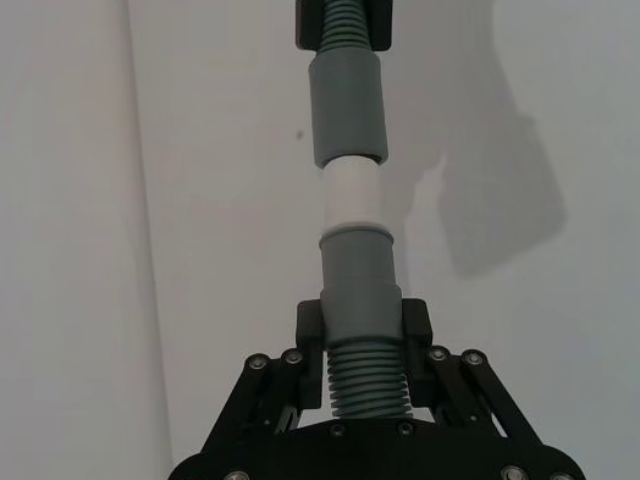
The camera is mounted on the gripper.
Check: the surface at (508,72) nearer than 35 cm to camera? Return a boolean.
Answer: true
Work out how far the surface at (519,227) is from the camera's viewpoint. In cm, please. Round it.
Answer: 21 cm
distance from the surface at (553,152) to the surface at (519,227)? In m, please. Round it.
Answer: 0.04 m
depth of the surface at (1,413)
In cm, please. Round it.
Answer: 32 cm
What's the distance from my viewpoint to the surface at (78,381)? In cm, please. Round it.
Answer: 33 cm
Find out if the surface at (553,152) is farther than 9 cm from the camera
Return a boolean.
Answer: true
